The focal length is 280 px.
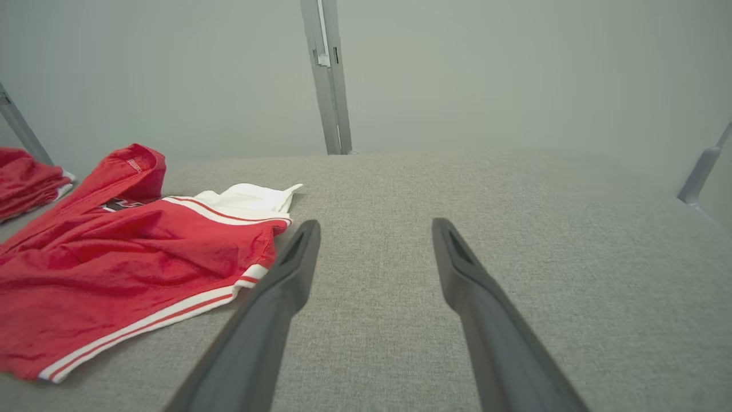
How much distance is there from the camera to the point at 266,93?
67.1 centimetres

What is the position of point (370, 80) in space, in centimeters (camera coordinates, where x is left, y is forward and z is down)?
(-1.2, 64.0, -28.4)

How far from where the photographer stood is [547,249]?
247 millimetres

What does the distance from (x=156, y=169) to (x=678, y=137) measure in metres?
1.057

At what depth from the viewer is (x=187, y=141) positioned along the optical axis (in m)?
0.766

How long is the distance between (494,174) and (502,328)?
0.332 meters

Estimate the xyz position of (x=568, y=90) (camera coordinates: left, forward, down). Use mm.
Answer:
(-439, 598, -248)

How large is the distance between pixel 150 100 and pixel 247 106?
0.872 feet

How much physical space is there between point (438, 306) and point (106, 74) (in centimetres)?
94.1

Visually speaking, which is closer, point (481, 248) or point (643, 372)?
point (643, 372)

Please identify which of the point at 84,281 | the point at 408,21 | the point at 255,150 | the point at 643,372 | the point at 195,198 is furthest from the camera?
the point at 255,150

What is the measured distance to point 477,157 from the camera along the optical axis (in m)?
0.406

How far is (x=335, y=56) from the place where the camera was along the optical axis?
614 mm

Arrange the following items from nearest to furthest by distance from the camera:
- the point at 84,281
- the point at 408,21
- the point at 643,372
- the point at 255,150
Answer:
1. the point at 643,372
2. the point at 84,281
3. the point at 408,21
4. the point at 255,150

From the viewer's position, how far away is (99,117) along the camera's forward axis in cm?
76.0

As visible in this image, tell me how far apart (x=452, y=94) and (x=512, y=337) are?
25.77 inches

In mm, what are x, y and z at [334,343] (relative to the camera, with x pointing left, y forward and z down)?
(21, 192, 94)

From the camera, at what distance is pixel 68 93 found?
2.389 feet

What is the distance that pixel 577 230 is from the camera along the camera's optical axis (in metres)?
0.267

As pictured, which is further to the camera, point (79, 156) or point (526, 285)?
point (79, 156)

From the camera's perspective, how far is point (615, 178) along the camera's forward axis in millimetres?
345

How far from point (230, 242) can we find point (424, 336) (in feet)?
0.569

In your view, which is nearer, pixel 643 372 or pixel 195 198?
pixel 643 372
